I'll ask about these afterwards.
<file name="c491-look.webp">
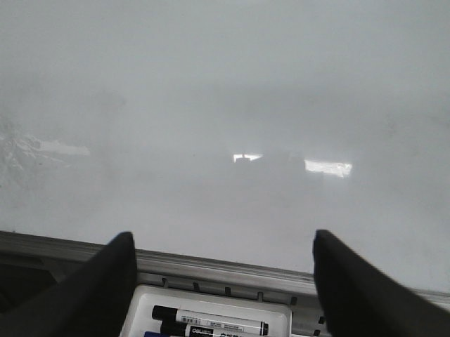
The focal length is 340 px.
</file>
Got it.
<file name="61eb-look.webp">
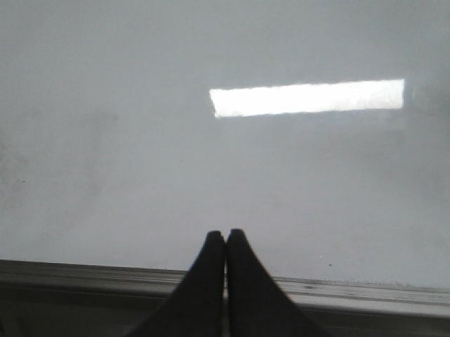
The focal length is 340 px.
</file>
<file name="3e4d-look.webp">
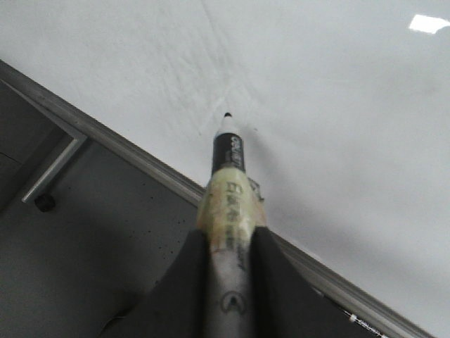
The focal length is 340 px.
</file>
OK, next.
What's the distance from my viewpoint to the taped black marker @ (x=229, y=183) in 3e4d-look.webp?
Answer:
0.13 m
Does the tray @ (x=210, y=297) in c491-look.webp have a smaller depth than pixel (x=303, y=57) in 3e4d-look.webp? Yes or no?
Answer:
no
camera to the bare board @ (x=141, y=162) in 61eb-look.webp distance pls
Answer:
0.31 m
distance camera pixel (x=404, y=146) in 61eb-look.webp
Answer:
0.27 m
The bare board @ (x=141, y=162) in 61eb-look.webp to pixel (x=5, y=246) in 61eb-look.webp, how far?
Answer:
0.14 m
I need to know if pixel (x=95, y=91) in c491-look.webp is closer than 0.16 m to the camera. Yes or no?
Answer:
no
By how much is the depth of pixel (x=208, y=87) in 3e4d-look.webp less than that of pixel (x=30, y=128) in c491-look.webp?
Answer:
0.09 m
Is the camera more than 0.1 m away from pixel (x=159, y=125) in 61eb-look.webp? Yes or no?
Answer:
yes
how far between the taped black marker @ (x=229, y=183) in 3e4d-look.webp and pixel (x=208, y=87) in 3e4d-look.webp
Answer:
0.12 m
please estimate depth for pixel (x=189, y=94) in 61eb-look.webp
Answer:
0.31 m
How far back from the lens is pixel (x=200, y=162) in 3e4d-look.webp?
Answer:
0.27 m
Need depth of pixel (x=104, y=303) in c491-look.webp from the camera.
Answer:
0.08 m
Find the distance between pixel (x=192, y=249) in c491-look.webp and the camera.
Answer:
0.31 m
